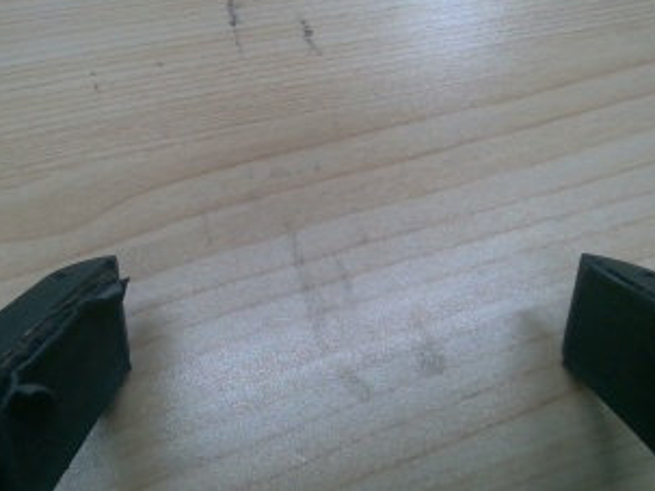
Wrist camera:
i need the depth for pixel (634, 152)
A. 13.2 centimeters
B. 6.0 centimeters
A. 13.2 centimeters
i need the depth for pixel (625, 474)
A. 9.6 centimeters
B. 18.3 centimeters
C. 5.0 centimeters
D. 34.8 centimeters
A. 9.6 centimeters
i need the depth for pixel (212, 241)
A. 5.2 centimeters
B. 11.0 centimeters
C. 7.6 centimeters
B. 11.0 centimeters
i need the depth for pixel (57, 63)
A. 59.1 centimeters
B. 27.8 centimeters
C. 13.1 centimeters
C. 13.1 centimeters
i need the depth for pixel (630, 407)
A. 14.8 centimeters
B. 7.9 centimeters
B. 7.9 centimeters
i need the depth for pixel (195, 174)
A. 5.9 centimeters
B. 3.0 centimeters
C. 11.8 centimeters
C. 11.8 centimeters
